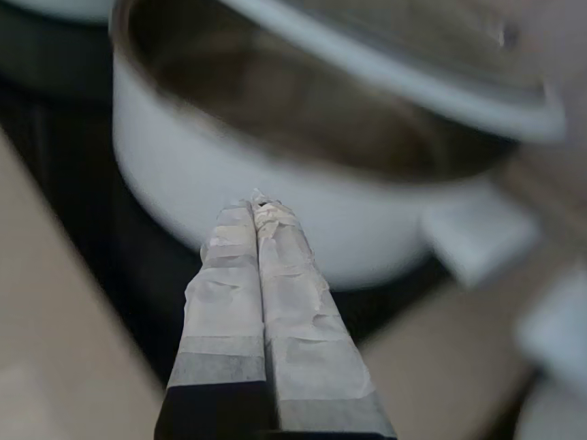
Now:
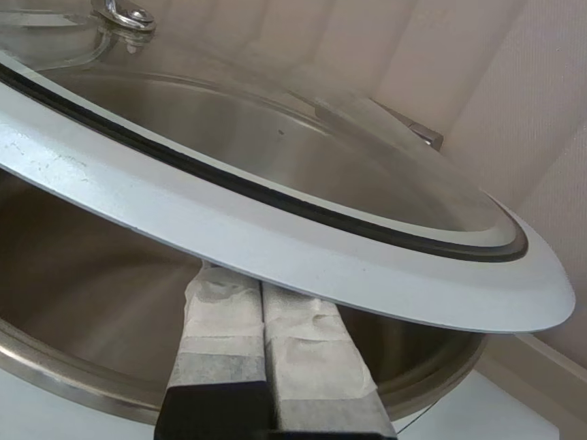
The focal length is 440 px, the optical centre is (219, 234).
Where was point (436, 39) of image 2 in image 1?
out of view
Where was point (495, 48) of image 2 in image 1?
out of view
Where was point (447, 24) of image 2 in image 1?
out of view
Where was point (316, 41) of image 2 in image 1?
out of view
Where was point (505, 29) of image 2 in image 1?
out of view
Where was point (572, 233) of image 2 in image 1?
out of view
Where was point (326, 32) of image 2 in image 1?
out of view
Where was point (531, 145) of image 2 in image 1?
out of view
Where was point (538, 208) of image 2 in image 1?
out of view
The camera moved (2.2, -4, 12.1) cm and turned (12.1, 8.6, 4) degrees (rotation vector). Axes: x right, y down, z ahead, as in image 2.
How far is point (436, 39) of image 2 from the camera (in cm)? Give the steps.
Same point in image 1: out of view, so can't triangulate
Depth ≈ 36.0 cm
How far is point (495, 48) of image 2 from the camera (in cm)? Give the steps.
Same point in image 1: out of view, so can't triangulate
Depth ≈ 33.2 cm
